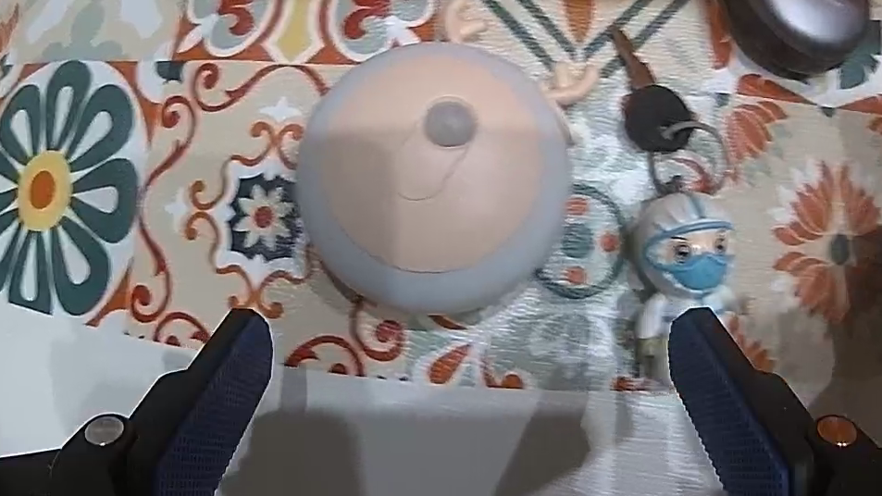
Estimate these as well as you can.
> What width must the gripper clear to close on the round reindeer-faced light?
6.9 cm
